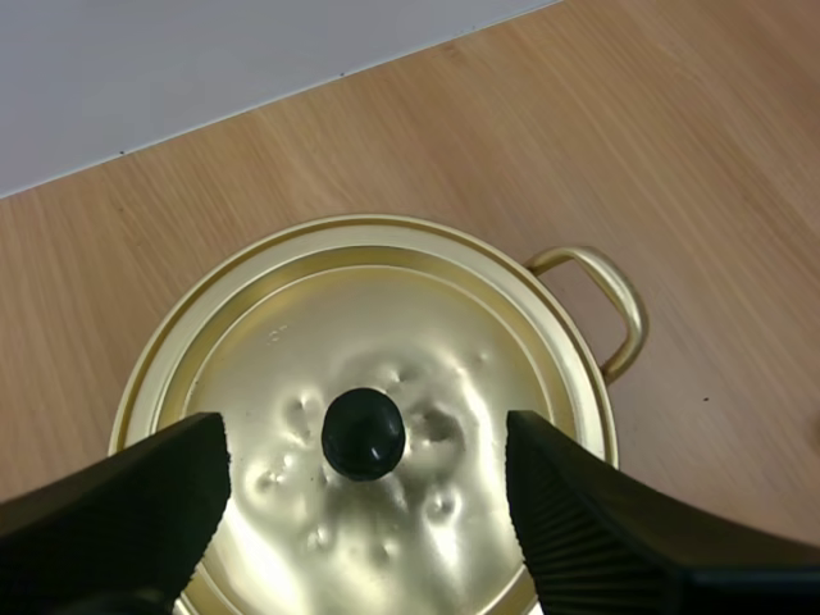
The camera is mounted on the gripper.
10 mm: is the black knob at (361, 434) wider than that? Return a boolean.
true
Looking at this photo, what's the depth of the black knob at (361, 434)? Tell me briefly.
The depth is 158 mm.
